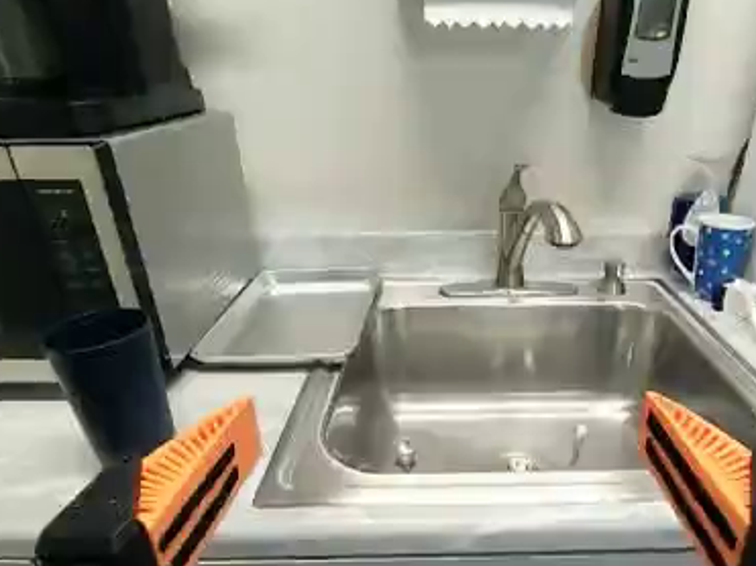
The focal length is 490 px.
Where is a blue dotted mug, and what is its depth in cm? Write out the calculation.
Pixel: (726, 235)
Opposite edges: (697, 228), (743, 274)
Span in the image = √((743 − 697)² + (274 − 228)²) = 65 px
Physical span ≈ 11.2 cm
Distance = focal length × physical span ÷ span in the image = 490 × 11.2 ÷ 65 = 84.4 cm
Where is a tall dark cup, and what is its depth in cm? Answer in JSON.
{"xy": [102, 353], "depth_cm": 43.9}
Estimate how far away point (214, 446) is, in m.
0.150
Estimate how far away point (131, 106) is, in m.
0.600
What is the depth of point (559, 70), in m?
0.854
